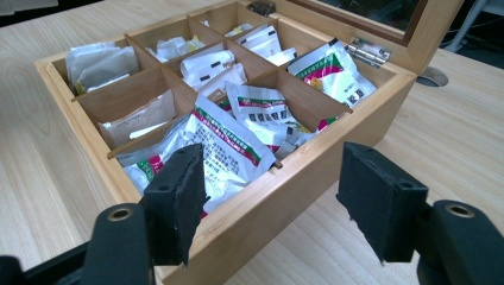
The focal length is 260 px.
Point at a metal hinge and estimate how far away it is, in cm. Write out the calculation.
Pixel: (364, 50)
Opposite edges: (350, 43), (386, 61)
Apparent size = sqrt((386 - 350)^2 + (61 - 43)^2) = 40 px
Physical size ≈ 3.6 cm
Distance from the camera = focal length * physical size / apparent size = 260 * 3.6 / 40 = 23.4 cm
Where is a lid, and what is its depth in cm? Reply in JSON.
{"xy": [411, 38], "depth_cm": 20.6}
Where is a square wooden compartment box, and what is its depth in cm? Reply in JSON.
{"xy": [237, 229], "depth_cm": 13.2}
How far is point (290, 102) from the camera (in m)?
0.218
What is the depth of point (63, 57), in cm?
22.5
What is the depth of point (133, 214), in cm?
6.4
